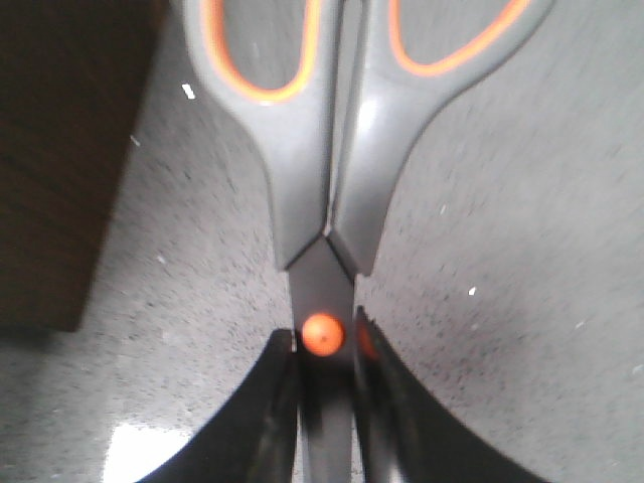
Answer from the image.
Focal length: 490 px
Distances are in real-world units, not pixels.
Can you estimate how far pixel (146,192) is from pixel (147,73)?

8.6 centimetres

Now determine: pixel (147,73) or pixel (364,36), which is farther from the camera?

pixel (147,73)

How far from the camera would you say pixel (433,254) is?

37.0 centimetres

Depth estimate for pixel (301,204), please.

9.8 centimetres

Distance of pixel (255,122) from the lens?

9.3 centimetres

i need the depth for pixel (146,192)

37.1 centimetres

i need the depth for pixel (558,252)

37.5 centimetres

